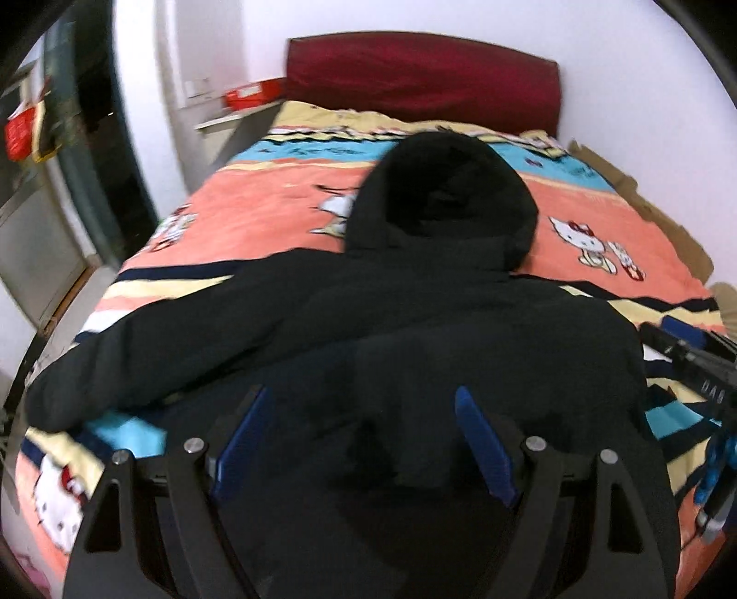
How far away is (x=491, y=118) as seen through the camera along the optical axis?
1.080m

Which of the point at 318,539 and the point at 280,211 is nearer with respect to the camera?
the point at 318,539

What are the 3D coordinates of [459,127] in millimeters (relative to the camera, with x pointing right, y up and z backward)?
(431, 848, -1055)

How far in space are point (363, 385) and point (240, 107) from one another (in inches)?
57.67

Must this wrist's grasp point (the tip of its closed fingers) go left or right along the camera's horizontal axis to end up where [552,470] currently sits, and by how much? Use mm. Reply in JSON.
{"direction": "right", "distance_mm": 51}

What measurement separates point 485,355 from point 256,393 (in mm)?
196

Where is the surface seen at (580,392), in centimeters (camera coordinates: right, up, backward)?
(19.3, -7.3, -19.2)

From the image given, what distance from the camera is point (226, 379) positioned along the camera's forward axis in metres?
0.249

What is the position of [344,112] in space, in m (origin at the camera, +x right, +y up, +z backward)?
(-0.102, 0.962, -1.122)

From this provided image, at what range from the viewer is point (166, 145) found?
0.796 metres

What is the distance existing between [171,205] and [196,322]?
3.760 feet

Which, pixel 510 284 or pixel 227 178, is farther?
pixel 227 178

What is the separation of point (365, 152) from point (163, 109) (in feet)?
2.817

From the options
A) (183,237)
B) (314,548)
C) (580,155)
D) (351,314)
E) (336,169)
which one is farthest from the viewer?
(580,155)

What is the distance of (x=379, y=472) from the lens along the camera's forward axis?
187 mm

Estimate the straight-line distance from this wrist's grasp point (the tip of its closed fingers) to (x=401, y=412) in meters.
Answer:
0.101

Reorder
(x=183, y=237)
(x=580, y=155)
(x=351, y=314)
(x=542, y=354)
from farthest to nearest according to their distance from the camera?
(x=580, y=155) → (x=183, y=237) → (x=351, y=314) → (x=542, y=354)

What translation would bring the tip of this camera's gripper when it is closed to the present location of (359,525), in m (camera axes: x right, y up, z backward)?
(-0.004, -0.112, -0.023)

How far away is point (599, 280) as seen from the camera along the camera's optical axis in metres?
0.396

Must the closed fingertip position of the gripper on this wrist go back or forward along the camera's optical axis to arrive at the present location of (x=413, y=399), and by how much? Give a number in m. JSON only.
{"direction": "forward", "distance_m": 0.089}

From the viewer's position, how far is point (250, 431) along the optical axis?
84 millimetres

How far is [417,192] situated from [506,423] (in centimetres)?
40.2

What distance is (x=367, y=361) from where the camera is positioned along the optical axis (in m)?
0.251

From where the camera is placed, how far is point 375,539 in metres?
0.145

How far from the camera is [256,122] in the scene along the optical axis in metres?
1.064

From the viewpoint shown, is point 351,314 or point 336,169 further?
point 336,169

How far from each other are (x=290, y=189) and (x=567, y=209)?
2.438ft
